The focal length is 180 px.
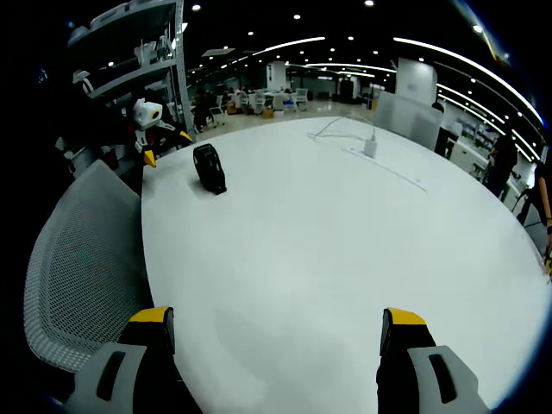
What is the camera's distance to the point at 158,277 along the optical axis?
0.636ft

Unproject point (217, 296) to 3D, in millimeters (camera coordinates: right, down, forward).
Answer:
(-68, 86, 183)

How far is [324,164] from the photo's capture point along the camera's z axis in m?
0.421

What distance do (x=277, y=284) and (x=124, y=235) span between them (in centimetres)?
30.0

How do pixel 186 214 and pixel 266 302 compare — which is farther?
pixel 186 214

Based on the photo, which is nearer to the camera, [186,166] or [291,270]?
[291,270]

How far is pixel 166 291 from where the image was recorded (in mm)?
181

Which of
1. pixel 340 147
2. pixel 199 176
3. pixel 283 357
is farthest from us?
pixel 340 147

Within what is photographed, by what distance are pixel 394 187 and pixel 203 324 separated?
0.438 meters

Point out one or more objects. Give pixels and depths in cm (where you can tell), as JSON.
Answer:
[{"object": "grey mesh chair", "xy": [74, 267]}, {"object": "tape measure", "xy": [209, 168], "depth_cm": 32.8}]

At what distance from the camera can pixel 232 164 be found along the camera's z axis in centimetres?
42.1

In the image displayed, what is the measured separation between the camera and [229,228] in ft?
0.861

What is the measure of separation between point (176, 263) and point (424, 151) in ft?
3.343

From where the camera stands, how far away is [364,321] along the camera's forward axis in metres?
0.158

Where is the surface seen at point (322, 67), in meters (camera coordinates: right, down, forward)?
(1.310, -4.595, 3.997)

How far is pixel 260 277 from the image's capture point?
0.204 m

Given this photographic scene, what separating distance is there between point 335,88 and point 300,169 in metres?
5.774

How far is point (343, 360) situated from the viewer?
0.422 ft
